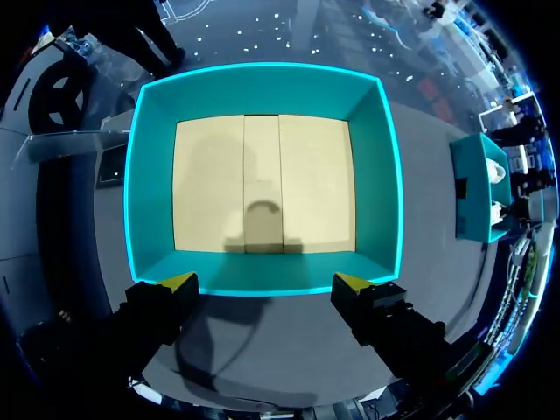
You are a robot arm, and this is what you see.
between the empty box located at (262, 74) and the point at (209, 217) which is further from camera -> the point at (209, 217)
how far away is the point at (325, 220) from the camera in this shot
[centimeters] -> 33.2 centimetres
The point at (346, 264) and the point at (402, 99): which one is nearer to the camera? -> the point at (346, 264)
